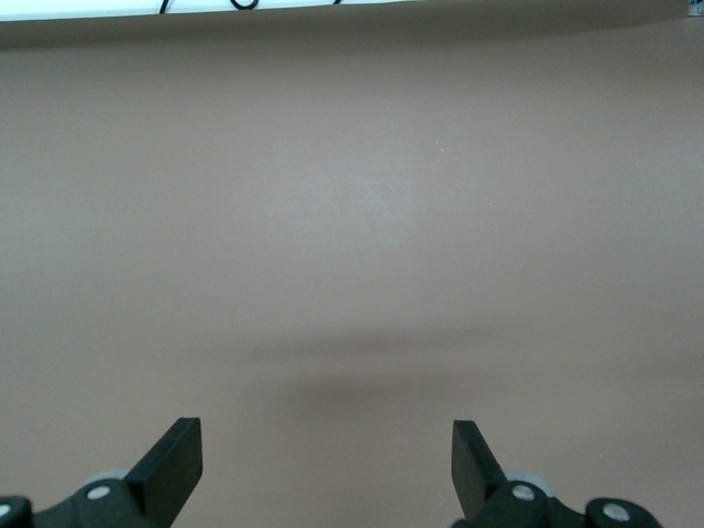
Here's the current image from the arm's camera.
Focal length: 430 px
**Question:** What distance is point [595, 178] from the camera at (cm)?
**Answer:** The camera is 55.4 cm from point [595, 178].

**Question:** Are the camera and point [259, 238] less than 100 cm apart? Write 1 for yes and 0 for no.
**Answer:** 1

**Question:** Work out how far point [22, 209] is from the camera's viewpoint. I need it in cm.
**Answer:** It's roughly 56.7 cm from the lens.

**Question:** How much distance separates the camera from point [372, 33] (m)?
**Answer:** It's about 0.558 m away.

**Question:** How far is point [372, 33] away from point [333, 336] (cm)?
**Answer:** roughly 40.2 cm

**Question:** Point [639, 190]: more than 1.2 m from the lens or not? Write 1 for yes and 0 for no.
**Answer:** 0

